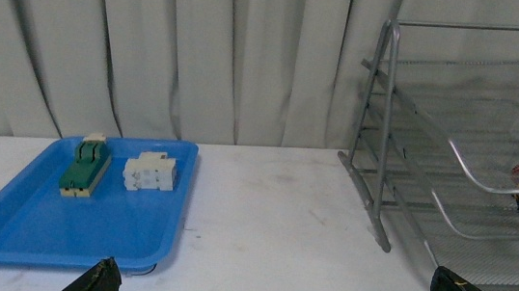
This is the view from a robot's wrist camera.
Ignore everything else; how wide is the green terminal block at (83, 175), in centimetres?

Maybe 5.2cm.

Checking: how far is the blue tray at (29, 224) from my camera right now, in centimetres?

The camera is 53.2cm from the blue tray at (29, 224).

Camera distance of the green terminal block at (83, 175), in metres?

It's 0.595m away.

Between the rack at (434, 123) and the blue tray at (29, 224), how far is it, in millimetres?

Somewhere around 522mm.

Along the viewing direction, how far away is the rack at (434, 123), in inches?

It's about 15.2in away.

